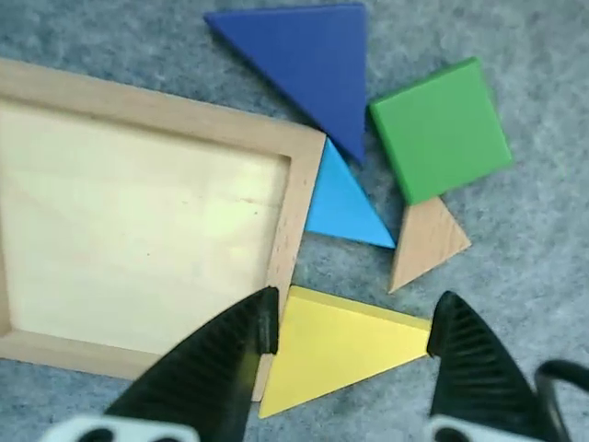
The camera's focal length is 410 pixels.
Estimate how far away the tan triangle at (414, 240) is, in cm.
15.1
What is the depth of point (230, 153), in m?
0.139
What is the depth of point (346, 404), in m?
0.190
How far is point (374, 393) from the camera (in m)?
0.186
